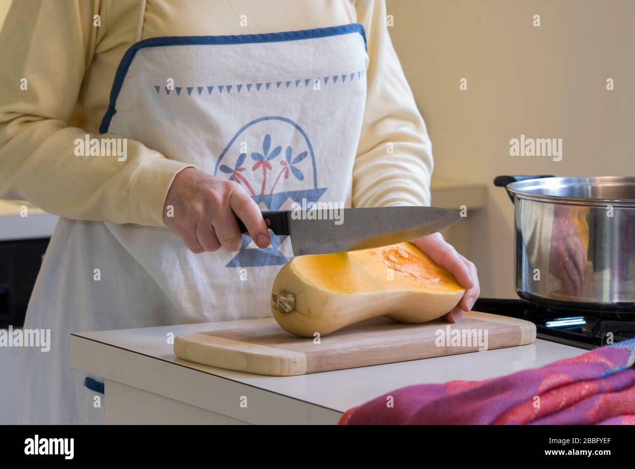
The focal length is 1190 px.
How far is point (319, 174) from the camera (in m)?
1.661
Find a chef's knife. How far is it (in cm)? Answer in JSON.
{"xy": [356, 227], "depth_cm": 141.3}
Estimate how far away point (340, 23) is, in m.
1.669
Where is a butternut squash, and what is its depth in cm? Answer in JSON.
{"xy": [361, 288], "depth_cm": 142.1}
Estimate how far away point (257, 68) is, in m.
1.594
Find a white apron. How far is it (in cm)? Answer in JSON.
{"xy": [224, 135], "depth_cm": 158.7}
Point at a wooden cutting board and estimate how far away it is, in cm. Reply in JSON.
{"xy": [347, 344], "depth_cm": 135.3}
